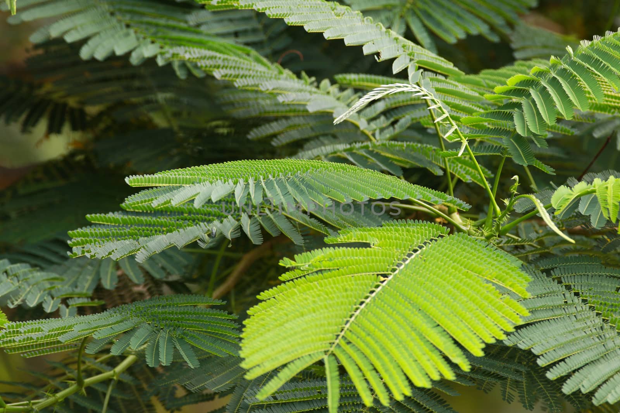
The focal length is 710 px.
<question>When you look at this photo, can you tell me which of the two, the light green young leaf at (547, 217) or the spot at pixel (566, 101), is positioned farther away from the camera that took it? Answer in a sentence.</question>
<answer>Looking at the light green young leaf at (547, 217) and the spot at pixel (566, 101), the one further back is the spot at pixel (566, 101).</answer>
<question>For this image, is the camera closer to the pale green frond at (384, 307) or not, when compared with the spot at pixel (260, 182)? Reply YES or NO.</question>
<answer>YES</answer>
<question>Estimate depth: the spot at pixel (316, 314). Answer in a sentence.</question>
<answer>The spot at pixel (316, 314) is at a depth of 37.4 cm.</answer>
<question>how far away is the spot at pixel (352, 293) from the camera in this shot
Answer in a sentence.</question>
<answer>The distance from the camera to the spot at pixel (352, 293) comes out to 38.6 cm.</answer>
